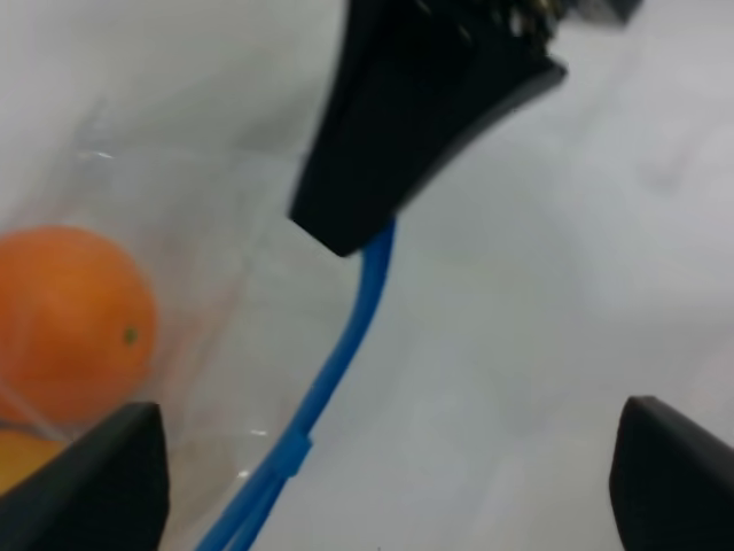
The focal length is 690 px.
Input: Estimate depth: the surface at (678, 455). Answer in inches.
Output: 4.0
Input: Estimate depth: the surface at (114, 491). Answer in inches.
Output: 4.0
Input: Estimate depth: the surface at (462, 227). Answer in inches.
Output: 12.3
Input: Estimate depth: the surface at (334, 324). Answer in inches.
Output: 11.8
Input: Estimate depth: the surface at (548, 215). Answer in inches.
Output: 12.1
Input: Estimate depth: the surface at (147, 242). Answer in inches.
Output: 12.5
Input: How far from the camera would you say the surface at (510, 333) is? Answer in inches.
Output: 11.5
